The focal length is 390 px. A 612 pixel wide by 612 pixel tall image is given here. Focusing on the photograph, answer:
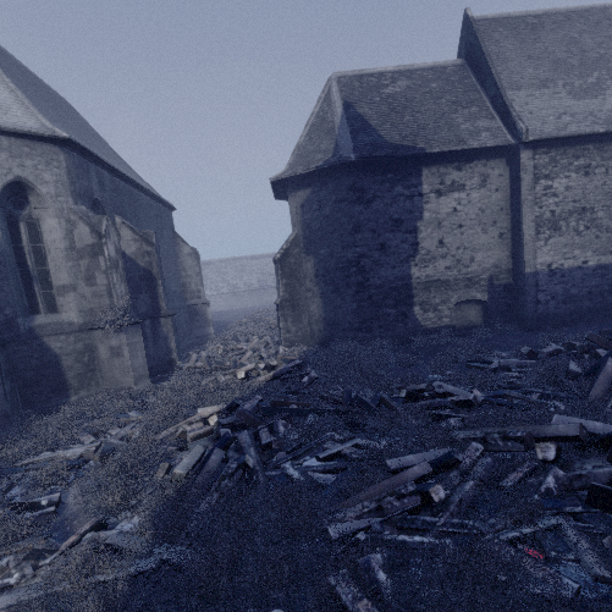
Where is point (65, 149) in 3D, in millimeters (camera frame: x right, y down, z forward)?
(-6938, -4447, 11849)

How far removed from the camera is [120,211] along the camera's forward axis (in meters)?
14.9

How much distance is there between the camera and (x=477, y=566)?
3.23 meters

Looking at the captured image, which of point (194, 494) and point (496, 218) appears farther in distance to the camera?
point (496, 218)

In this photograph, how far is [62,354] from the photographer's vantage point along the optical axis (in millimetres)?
11080

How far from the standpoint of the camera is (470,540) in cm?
348

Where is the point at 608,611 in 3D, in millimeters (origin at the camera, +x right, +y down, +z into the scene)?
(2224, 2245, 2647)

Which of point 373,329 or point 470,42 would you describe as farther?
point 470,42

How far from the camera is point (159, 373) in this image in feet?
47.4

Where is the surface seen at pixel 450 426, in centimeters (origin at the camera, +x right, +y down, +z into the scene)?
(233, 197, 613)

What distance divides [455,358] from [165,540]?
962 centimetres

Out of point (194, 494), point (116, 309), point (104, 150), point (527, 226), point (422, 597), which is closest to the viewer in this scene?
point (422, 597)

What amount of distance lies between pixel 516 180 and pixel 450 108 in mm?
3995

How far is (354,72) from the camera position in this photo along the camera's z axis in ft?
59.5

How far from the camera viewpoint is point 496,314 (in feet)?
51.2

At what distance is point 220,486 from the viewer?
15.9ft

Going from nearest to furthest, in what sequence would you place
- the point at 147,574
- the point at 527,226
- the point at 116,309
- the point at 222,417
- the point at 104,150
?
the point at 147,574 < the point at 222,417 < the point at 116,309 < the point at 527,226 < the point at 104,150

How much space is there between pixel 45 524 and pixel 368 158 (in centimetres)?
1369

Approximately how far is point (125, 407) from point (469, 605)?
9129 mm

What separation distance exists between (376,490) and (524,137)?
46.8ft

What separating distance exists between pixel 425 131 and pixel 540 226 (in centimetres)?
559

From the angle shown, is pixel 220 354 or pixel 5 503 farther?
pixel 220 354

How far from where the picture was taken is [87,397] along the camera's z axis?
11408 millimetres
